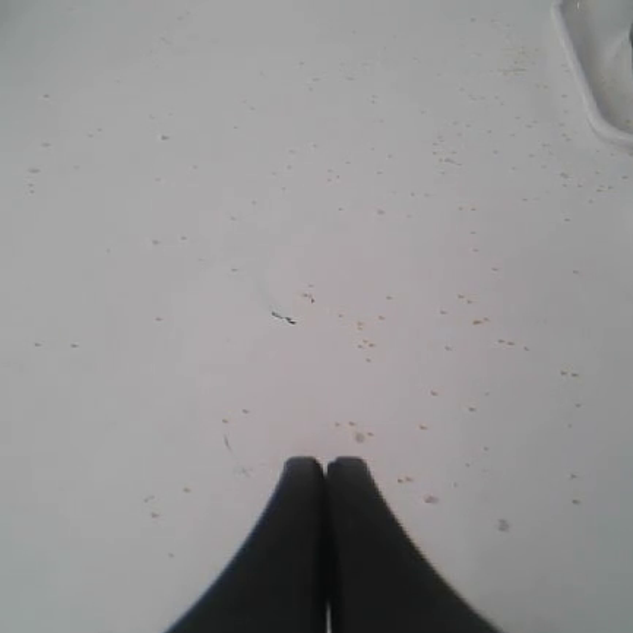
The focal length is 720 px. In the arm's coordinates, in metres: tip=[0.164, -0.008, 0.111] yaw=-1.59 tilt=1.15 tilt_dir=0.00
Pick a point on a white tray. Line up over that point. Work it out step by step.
White tray: at (629, 116)
Spot straight below the gripper: below the image
Offset right in the image ≈ 0.174 m
Offset up in the image ≈ 0.309 m
Image right, in the arm's axes = (cos(yaw), sin(yaw)) = (cos(-1.59), sin(-1.59)) = (-0.019, -1.000)
Image up, in the arm's axes = (-sin(yaw), cos(yaw)) = (1.000, -0.019)
Move = offset right * image right + offset up * image up = 0.174 * (-0.019, -1.000) + 0.309 * (1.000, -0.019) = (0.306, -0.180) m
Target = tip + move = (0.164, -0.008) + (0.306, -0.180) = (0.470, -0.188) m
Distance to move = sqrt(0.306^2 + (-0.180)^2) = 0.355 m
Lined up before moving (within 0.02 m)? 0.355 >= 0.02, so no
